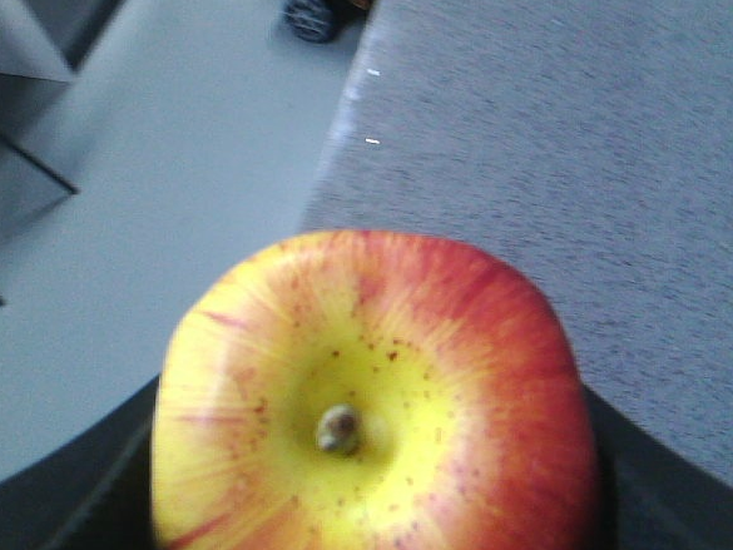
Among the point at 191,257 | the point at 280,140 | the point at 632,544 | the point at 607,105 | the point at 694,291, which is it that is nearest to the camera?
the point at 632,544

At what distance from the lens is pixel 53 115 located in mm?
1855

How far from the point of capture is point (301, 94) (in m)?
1.799

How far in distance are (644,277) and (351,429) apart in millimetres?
433

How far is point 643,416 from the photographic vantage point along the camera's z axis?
0.416 m

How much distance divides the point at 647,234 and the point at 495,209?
118mm

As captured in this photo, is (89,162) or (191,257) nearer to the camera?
(191,257)

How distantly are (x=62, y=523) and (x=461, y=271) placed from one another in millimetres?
60

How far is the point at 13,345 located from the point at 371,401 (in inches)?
64.71

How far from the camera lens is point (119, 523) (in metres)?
0.078

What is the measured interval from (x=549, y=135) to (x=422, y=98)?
123 millimetres

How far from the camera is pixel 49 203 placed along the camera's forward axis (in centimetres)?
169.2

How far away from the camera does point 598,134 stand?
0.538 m

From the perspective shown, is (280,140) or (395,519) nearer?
(395,519)

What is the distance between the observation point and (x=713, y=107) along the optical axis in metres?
0.541

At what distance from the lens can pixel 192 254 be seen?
1568 millimetres

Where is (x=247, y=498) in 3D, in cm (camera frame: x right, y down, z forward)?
(-1.5, 2.8, 8.0)

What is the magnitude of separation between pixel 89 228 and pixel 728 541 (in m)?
1.758

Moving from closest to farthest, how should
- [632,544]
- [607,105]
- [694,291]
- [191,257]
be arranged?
[632,544] → [694,291] → [607,105] → [191,257]

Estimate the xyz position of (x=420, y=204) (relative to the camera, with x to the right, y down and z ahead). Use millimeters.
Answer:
(45, -59, 520)

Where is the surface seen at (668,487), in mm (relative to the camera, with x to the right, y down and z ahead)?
(37, 26, 78)

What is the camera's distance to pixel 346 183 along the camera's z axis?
0.538m

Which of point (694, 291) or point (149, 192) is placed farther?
point (149, 192)
